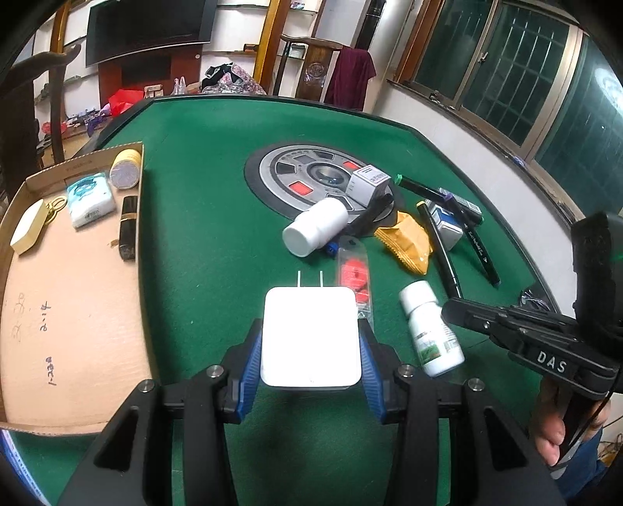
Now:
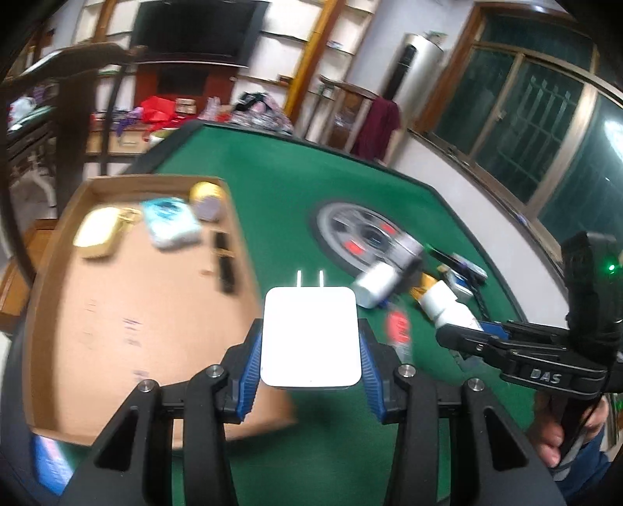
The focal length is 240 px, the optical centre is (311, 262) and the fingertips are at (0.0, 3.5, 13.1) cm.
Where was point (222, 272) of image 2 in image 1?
[125, 237]
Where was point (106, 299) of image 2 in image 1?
[30, 290]
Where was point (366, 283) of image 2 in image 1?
[299, 224]
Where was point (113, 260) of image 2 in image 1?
[39, 251]
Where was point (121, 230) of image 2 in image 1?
[49, 220]
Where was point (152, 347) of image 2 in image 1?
[58, 329]
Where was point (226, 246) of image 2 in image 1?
[133, 209]
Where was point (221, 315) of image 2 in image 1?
[119, 282]
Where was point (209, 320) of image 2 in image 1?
[107, 290]
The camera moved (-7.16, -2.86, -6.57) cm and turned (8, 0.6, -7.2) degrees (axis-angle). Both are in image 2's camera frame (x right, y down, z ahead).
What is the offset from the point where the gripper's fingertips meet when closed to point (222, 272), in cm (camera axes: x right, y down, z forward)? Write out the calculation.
Match in image 1: (125, 237)
Lens distortion: too large to triangulate
Depth by eye ≈ 22.1 cm
Right of the camera ≈ -8.6 cm
Down from the camera ≈ 1.0 cm
From the fingertips = (right, down, depth) − fingertips = (-8.6, 1.0, 22.1) − (0.0, 3.5, 13.1) = (-8.6, -2.5, 9.0) cm
Between the fingers? no
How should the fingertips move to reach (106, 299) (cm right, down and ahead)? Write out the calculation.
Match in image 1: (30, 290)
Lens distortion: too large to triangulate
Depth by eye ≈ 15.9 cm
Right of the camera ≈ -18.9 cm
Down from the camera ≈ 3.5 cm
From the fingertips = (right, down, depth) − fingertips = (-18.9, 3.5, 15.9) − (0.0, 3.5, 13.1) = (-18.9, 0.0, 2.8) cm
Between the fingers? no
